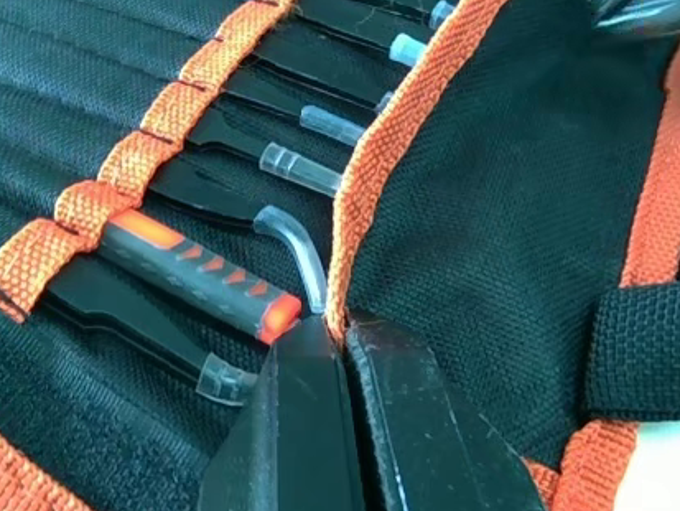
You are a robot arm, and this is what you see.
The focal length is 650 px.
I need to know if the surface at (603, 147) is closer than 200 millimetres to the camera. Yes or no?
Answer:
Yes
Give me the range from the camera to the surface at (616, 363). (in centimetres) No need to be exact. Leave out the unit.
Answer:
11
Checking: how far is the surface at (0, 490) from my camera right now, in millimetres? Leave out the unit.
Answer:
83
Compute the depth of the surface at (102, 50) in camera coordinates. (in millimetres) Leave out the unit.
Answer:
141
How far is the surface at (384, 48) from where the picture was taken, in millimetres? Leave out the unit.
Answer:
155
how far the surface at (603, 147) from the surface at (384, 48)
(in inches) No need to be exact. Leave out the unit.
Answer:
2
